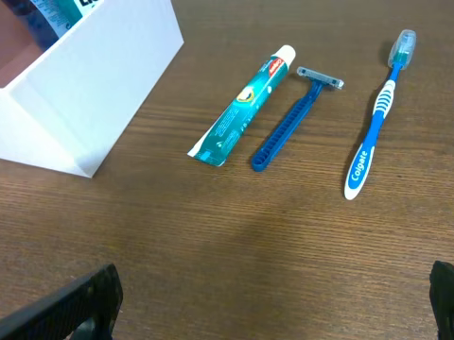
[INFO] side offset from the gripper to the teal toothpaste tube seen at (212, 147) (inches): left: 1.8
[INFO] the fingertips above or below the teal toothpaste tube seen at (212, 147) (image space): below
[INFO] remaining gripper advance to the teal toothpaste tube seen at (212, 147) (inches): 6.3
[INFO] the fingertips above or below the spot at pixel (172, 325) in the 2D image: above
